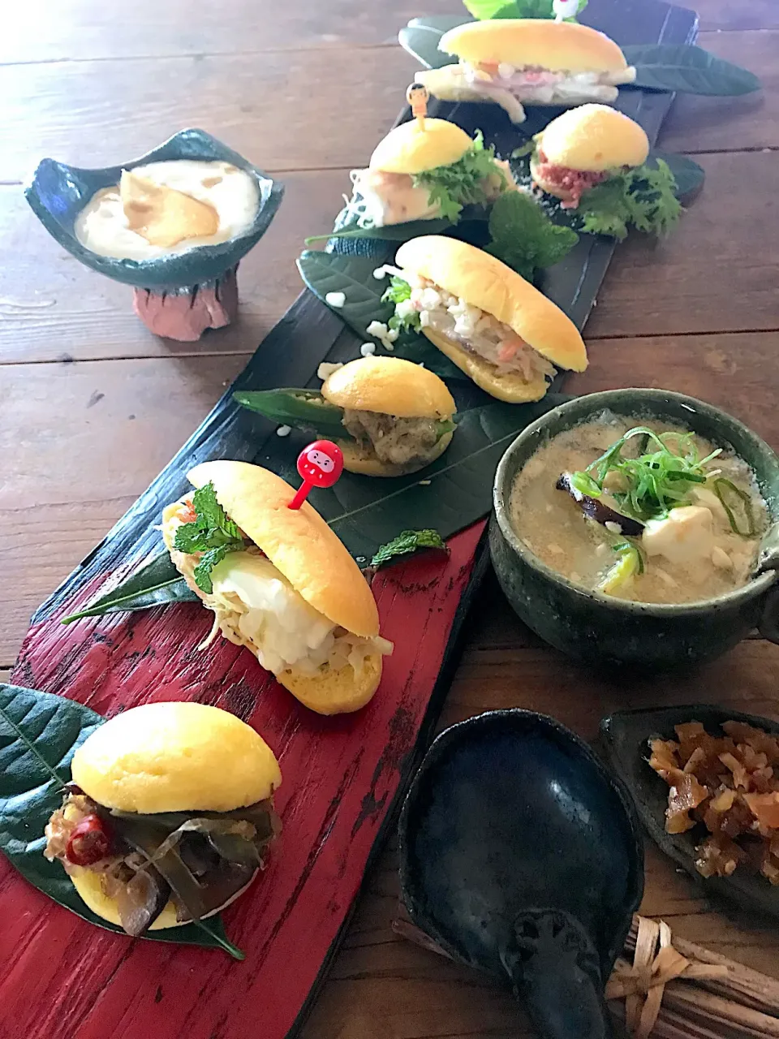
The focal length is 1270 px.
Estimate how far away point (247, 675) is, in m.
0.483
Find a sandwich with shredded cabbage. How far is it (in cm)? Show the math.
Pixel: (278, 583)
Opposite edges: (189, 473), (370, 697)
Size in the image = sqrt((370 - 189)**2 + (697 - 473)**2) = 288 px
Physical size ~ 10.6 cm
Distance from the camera = focal length * physical size / size in the image = 1270 * 10.6 / 288 = 46.7 cm
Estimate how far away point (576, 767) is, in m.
0.434
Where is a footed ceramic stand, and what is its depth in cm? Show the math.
Pixel: (189, 308)
Opposite edges: (139, 317), (237, 297)
Size in the image = sqrt((237 - 139)**2 + (317 - 297)**2) = 100 px
Physical size ~ 4.7 cm
Distance from the camera = focal length * physical size / size in the image = 1270 * 4.7 / 100 = 59.7 cm
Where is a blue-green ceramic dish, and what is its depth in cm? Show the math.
Pixel: (160, 271)
Opposite edges: (27, 200), (270, 222)
Size in the image = sqrt((270 - 27)**2 + (222 - 200)**2) = 244 px
Physical size ~ 11.0 cm
Distance from the camera = focal length * physical size / size in the image = 1270 * 11.0 / 244 = 57.3 cm
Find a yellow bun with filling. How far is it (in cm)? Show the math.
Pixel: (175, 760)
Opposite edges: (74, 759), (277, 763)
Size in the image = sqrt((277 - 74)**2 + (763 - 759)**2) = 203 px
Physical size ~ 6.8 cm
Distance from the camera = focal length * physical size / size in the image = 1270 * 6.8 / 203 = 42.5 cm
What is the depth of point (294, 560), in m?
0.461
